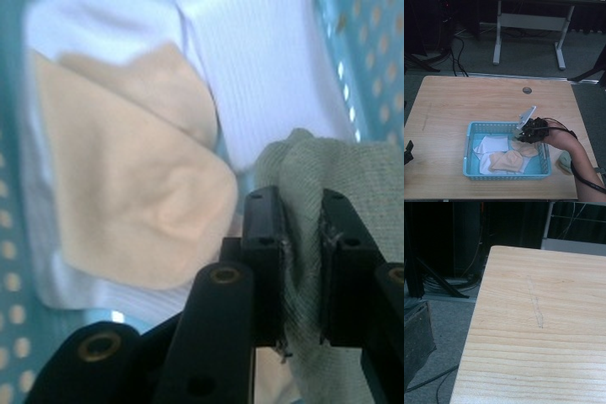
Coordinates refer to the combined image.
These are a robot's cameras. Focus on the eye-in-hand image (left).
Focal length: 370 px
Find the real distance, not the image one, between the spot at (46, 26) and the spot at (75, 322). Answer: The actual distance between the spot at (46, 26) and the spot at (75, 322) is close to 15.5 cm.
What's the distance to the beige socks seen at (128, 169) from the camera position? Answer: The scene depth at the beige socks seen at (128, 169) is 18.3 cm.
Find the distance between the spot at (75, 322) and the camera. Answer: The spot at (75, 322) lies at roughly 19.7 cm from the camera.
Depth to the spot at (86, 88), please. Answer: The camera is separated from the spot at (86, 88) by 17.6 cm.
distance camera the spot at (58, 121) Answer: The distance between the lens and the spot at (58, 121) is 17.4 cm.
Which one is more distant from the lens: the spot at (381, 67) or the spot at (46, 26)? Answer: Of the two, the spot at (381, 67) and the spot at (46, 26), the farther is the spot at (46, 26).
Depth estimate for the spot at (123, 110), please. Answer: The range from the camera to the spot at (123, 110) is 18.0 cm.
